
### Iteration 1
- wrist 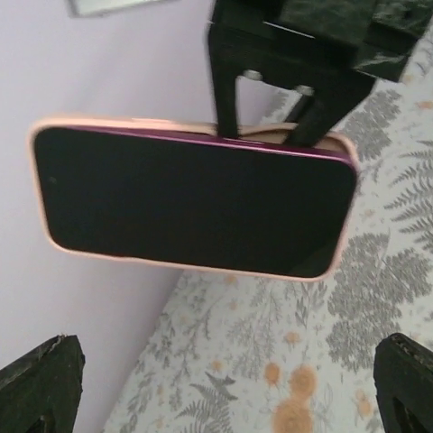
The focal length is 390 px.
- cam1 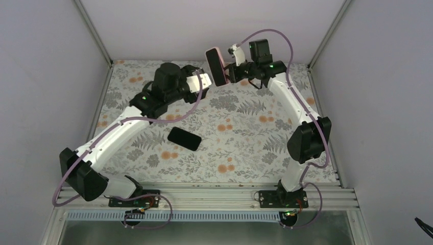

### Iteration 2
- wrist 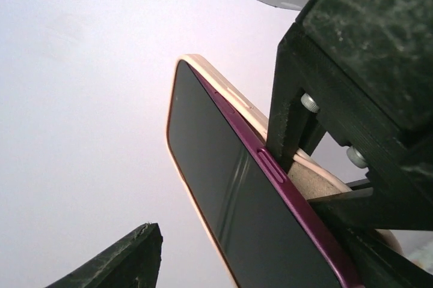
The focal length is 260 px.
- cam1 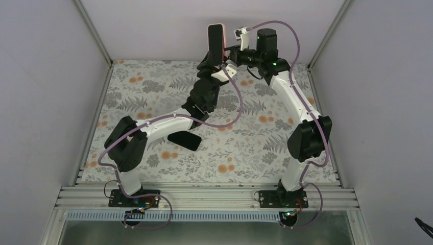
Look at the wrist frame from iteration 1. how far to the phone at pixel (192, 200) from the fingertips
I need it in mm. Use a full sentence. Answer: The separation between the fingertips and the phone at pixel (192, 200) measures 97 millimetres.

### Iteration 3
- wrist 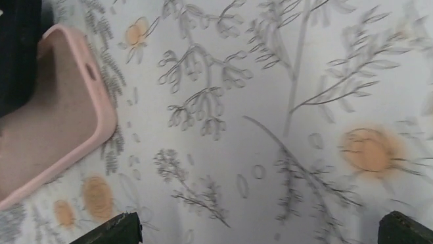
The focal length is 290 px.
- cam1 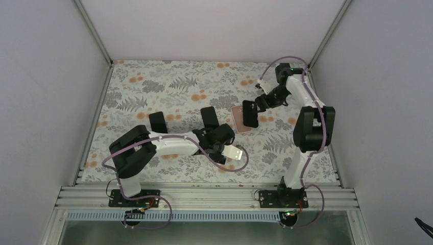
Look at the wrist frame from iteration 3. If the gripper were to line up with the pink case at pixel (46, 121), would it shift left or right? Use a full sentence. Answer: The pink case at pixel (46, 121) lies to the gripper's left.
